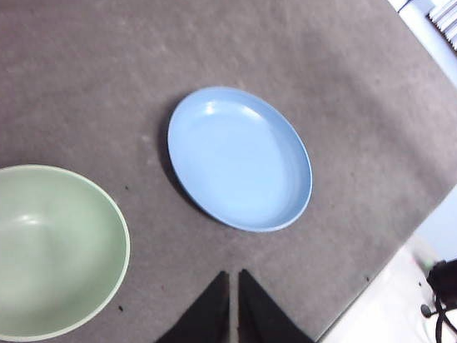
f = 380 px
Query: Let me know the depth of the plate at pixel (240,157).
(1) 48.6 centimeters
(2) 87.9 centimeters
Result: (1) 48.6 centimeters
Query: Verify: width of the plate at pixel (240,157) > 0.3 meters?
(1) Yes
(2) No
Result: (2) No
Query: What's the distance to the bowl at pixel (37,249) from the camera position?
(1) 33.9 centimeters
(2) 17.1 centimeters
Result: (1) 33.9 centimeters
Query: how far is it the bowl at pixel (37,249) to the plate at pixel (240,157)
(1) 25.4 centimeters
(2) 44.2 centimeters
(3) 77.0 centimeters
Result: (1) 25.4 centimeters
